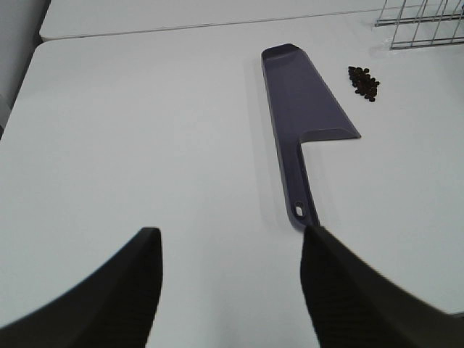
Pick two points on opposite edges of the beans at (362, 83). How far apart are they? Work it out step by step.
Actual span ~ 3.8 cm
Edge pixels: (351, 82), (377, 86)
Span in the image = sqrt((377 - 351)**2 + (86 - 82)**2) = 26 px
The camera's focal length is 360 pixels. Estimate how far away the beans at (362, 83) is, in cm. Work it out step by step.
Distance from the camera = focal length * actual span / span in the image = 360 * 3.8 / 26 = 52.6 cm
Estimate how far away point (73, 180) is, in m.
0.454
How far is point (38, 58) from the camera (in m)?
0.618
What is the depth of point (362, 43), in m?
0.621
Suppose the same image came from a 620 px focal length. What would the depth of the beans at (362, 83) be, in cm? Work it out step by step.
Distance from the camera = focal length * actual span / span in the image = 620 * 3.8 / 26 = 90.6 cm
